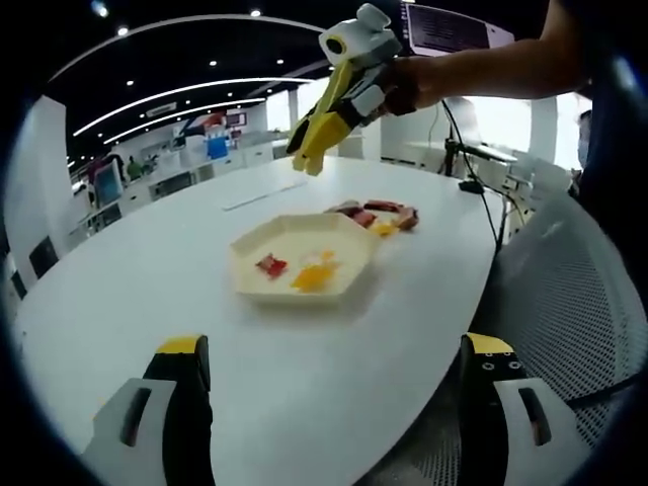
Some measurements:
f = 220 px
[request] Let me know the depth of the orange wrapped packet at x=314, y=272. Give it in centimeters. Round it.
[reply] 25 centimeters
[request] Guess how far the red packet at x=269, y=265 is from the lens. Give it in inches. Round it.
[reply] 11 inches
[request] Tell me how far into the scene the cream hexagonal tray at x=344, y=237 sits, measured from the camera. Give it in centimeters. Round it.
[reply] 35 centimeters
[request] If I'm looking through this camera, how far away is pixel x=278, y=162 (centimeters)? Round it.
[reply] 110 centimeters
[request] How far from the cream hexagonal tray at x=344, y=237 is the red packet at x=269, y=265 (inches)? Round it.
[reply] 5 inches
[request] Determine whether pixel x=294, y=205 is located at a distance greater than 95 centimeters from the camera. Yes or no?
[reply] no
